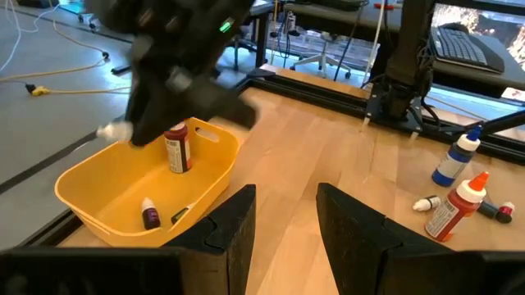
Q: To centre the red bottle at <462, 203> by extending the frame, which side should I extend, left or right?
A: Right.
Q: The yellow bin at <102, 188> gets reached by a sideways scan starting at the image centre if the scan goes which way, right or left?
A: Left.
Q: If I rotate the picture 90 degrees clockwise, is the gripper above or below the red bottle at <462, 203>?
A: Above.
Q: If the hand sits mid-frame, which side of it, left or right, has more room to spare because of the small vial at <429, 203>?
A: Left.
